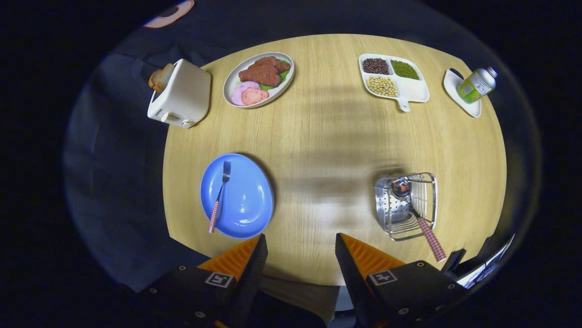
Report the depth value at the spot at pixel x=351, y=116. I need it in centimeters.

approximately 29.5 cm

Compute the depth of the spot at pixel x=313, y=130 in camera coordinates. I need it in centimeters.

approximately 31.7 cm

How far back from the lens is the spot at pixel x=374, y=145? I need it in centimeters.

approximately 27.4 cm

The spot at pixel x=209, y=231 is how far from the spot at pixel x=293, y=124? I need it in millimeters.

approximately 342 mm

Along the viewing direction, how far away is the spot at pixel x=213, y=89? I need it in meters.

approximately 0.437 m

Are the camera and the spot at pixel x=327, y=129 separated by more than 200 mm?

yes

